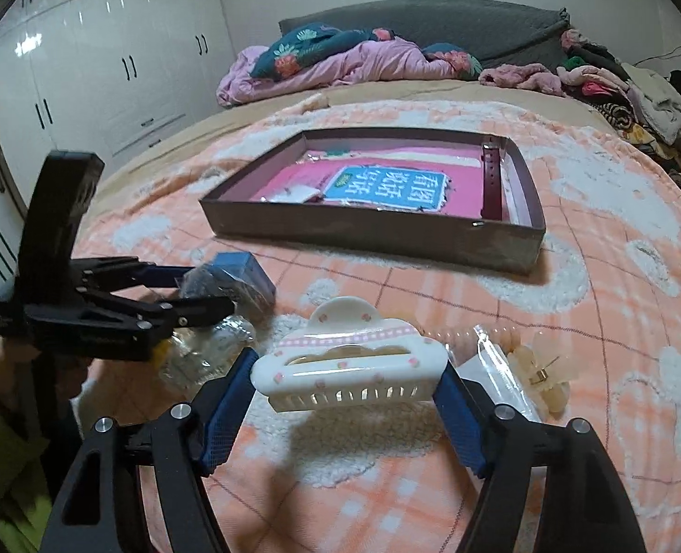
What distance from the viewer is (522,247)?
163mm

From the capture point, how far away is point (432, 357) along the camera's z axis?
0.101 metres

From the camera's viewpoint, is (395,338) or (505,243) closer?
(395,338)

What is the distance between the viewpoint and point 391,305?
0.581 ft

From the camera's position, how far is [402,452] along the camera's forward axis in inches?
4.66

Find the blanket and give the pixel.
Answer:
(604,301)

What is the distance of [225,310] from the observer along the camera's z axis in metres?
0.168

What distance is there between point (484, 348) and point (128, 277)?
0.245m

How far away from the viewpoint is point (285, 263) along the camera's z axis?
223mm

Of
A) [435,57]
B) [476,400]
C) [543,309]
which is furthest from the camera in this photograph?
[435,57]

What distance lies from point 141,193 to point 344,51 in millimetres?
1330

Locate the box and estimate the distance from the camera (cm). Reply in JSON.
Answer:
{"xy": [379, 240], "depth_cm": 20.7}

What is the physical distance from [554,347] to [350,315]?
4.84 inches

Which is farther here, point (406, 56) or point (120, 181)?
point (406, 56)

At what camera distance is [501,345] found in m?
0.134

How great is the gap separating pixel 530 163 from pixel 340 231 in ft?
0.989

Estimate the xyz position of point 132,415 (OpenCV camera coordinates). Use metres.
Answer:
(-0.149, 0.098, 0.148)

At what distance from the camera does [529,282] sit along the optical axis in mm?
168

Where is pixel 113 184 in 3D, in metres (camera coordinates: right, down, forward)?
(-0.793, -0.325, 0.739)
